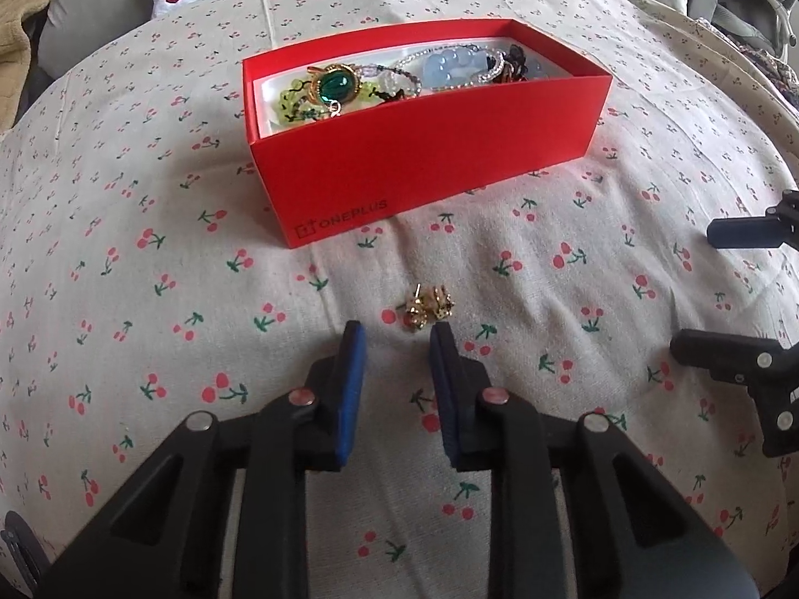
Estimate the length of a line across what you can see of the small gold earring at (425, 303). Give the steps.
Real span ≈ 2.0 cm
Edges: (403, 314), (448, 293)
Apparent span = √((448 − 403)² + (314 − 293)²) = 50 px
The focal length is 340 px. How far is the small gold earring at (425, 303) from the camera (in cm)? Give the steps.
Distance from the camera = focal length × real span / apparent span = 340 × 2.0 / 50 = 13.6 cm
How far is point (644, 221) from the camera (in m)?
0.14
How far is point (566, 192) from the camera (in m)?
0.15
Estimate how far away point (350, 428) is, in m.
0.07
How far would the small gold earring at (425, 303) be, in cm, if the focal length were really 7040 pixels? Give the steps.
Distance from the camera = focal length × real span / apparent span = 7040 × 2.0 / 50 = 281.6 cm
